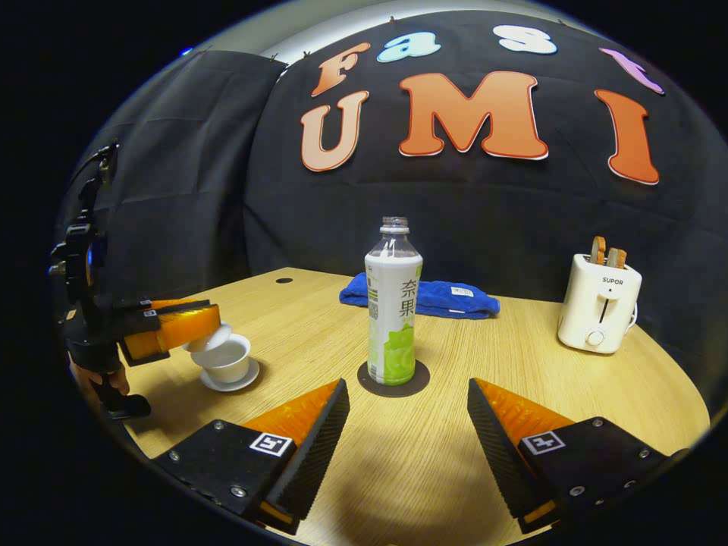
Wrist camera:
| depth to the wooden table @ 525,356 (cm) | 27.8 |
| real distance the folded blue towel @ 441,297 to the dark round coaster @ 373,385 (cm) | 26.5 |
| camera range to pixel 333,215 (cm) | 67.2 |
| pixel 412,105/the dark round coaster @ 373,385 closer to camera | dark round coaster @ 373,385 |
